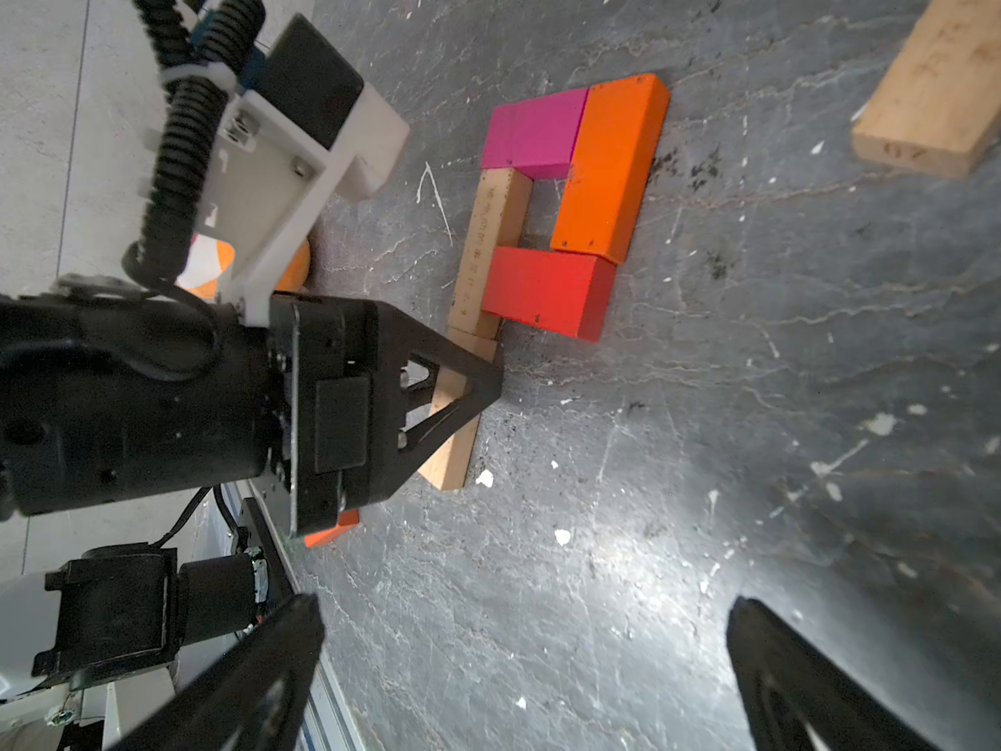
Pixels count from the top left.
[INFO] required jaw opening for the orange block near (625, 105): 1.3 in
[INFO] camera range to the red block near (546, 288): 7.0 in
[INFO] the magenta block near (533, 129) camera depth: 7.5 in
